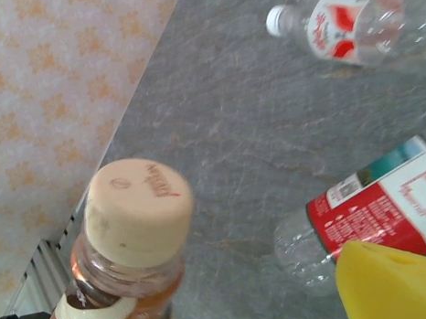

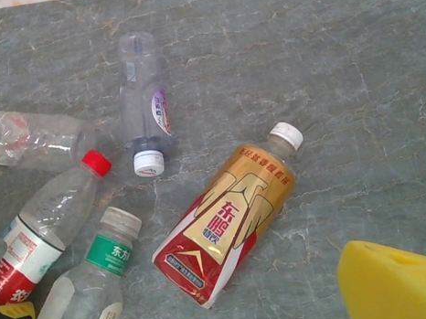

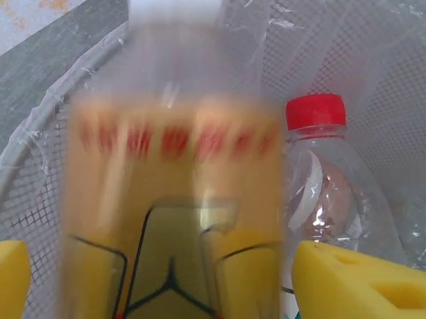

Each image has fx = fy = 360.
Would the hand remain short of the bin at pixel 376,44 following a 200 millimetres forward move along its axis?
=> No.
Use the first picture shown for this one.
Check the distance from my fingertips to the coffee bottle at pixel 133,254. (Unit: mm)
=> 14 millimetres.
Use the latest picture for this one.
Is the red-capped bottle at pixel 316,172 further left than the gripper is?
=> No.
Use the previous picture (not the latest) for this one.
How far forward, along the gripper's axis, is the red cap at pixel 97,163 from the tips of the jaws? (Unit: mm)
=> 264 millimetres.
